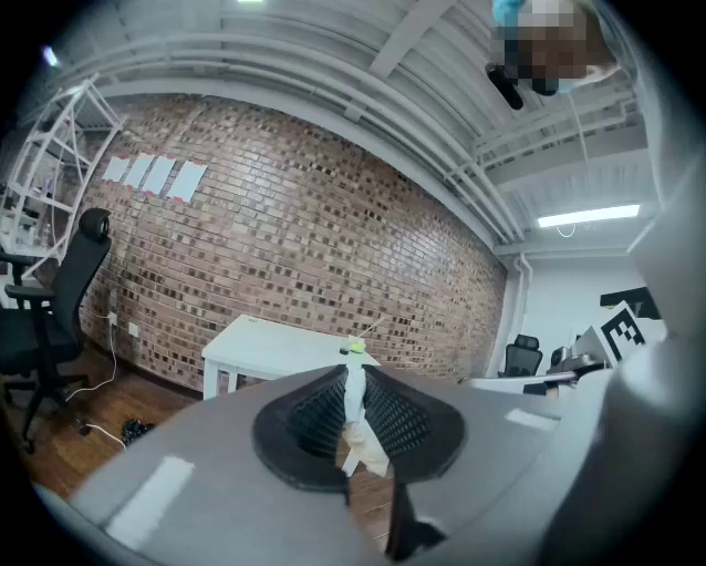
depth of the surface at column 398, row 408
approximately 7.0 centimetres
In this image, which is closer: the surface at column 412, row 318 or the surface at column 329, row 254?
the surface at column 329, row 254
Along the viewing direction, how far away is the surface at column 404, row 217?
approximately 144.0 centimetres
Along the viewing direction, how far away is the surface at column 204, row 280?
approximately 83.8 centimetres
